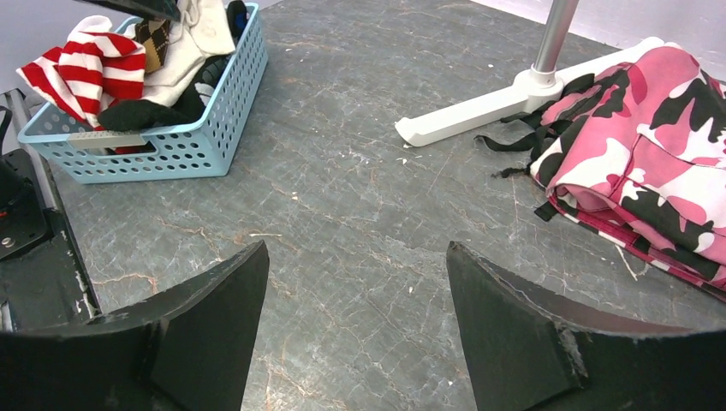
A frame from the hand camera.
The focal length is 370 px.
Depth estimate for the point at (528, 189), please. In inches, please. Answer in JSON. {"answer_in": 14.9}
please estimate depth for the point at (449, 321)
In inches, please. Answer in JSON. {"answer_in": 11.8}
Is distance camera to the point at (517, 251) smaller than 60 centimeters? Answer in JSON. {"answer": true}
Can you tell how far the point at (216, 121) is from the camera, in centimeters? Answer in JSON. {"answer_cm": 40.0}
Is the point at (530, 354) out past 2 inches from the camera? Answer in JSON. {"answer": true}
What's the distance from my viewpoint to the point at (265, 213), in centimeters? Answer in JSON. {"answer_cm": 39.3}
